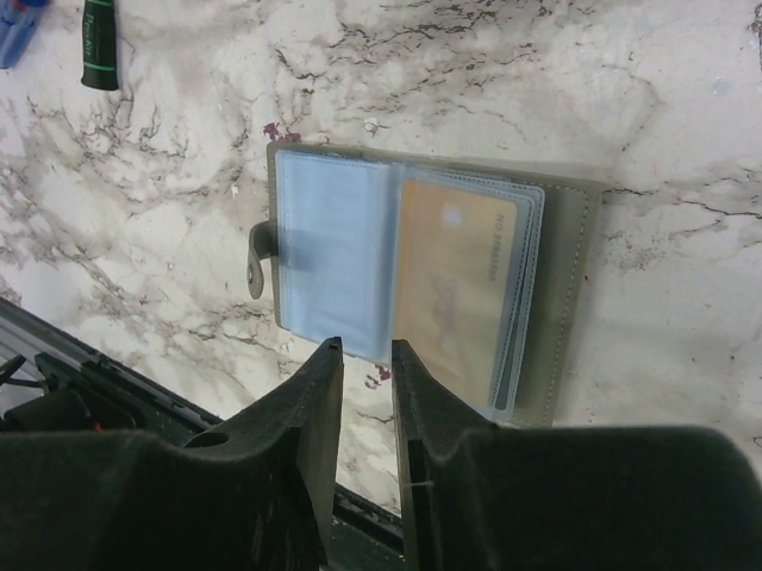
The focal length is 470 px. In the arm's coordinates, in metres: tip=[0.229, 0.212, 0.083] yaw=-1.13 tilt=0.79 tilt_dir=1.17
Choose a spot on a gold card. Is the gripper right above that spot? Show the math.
Gold card: pixel (456, 232)
Spot straight below the gripper: (449, 299)
Offset right in the picture ≈ 0.001 m
Offset up in the picture ≈ 0.028 m
Picture right, in the arm's axes = (cos(yaw), sin(yaw)) = (cos(-1.13), sin(-1.13)) = (0.427, -0.904)
Picture up, in the arm's axes = (-sin(yaw), cos(yaw)) = (0.904, 0.427)
Move = offset right × picture right + offset up × picture up = 0.001 × (0.427, -0.904) + 0.028 × (0.904, 0.427) = (0.026, 0.011) m
Goal = tip + move = (0.229, 0.212) + (0.026, 0.011) = (0.255, 0.223) m
Distance to move = √(0.026² + 0.011²) = 0.028 m
Lined up (within 0.02 m)? 0.028 ≥ 0.02, so no
